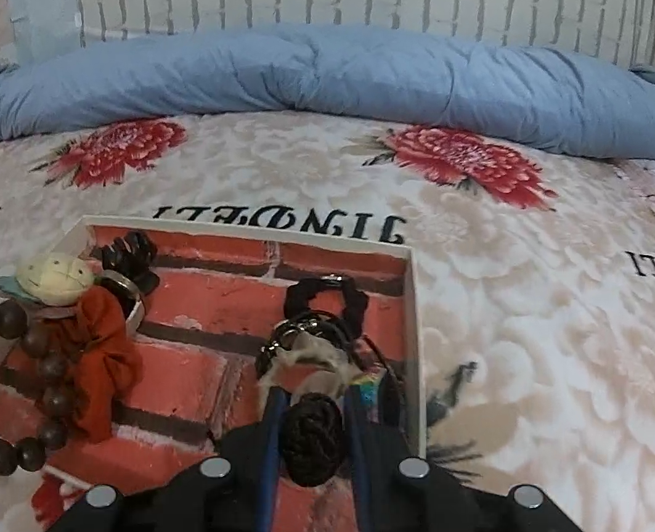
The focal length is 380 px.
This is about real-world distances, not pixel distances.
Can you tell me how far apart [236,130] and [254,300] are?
39.3 cm

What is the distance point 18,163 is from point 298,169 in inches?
23.43

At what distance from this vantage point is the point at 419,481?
6.9cm

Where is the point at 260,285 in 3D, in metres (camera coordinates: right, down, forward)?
(-0.056, 0.016, 0.318)

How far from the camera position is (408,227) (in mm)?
394

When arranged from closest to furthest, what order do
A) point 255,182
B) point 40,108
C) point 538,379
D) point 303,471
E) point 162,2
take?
point 303,471 < point 538,379 < point 255,182 < point 40,108 < point 162,2

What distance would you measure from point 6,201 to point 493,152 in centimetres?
80.4

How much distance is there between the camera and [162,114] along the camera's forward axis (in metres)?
0.65

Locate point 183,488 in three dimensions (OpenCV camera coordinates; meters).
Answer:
(-0.029, 0.044, 0.063)

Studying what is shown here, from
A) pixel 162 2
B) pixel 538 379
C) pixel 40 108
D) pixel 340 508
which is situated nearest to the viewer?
pixel 340 508

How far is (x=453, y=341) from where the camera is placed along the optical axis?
284mm

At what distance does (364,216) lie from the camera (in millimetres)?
405

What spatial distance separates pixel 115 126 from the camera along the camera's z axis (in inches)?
25.20

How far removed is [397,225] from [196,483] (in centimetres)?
35.7

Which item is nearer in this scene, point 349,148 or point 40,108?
point 349,148

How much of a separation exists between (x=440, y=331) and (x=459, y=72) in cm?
55.0

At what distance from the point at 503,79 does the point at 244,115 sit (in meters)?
0.49

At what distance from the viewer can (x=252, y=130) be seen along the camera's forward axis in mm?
593

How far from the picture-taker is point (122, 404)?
219mm

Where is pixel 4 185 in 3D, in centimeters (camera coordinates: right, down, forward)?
(-57.3, -16.1, 48.5)

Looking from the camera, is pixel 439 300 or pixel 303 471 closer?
pixel 303 471

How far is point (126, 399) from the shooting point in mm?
223

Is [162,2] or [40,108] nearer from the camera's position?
[40,108]
